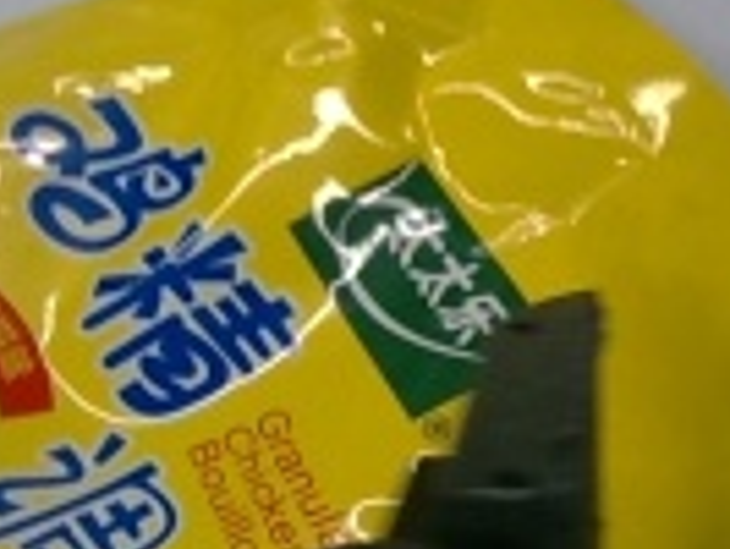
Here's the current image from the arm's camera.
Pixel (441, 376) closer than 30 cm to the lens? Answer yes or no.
Yes.
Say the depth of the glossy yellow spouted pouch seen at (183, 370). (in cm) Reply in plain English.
Estimated at 14.8 cm.
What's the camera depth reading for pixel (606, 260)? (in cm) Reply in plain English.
The camera is 13.8 cm from pixel (606, 260).
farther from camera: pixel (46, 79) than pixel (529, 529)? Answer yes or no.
Yes.
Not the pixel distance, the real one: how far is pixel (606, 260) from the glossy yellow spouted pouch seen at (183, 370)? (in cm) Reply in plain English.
Straight line: 5.1 cm.
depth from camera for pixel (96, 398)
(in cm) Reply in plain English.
Close to 14.9 cm.
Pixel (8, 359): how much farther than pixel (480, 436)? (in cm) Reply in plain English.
Estimated 7.2 cm.
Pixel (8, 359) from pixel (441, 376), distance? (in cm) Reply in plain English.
About 5.1 cm.
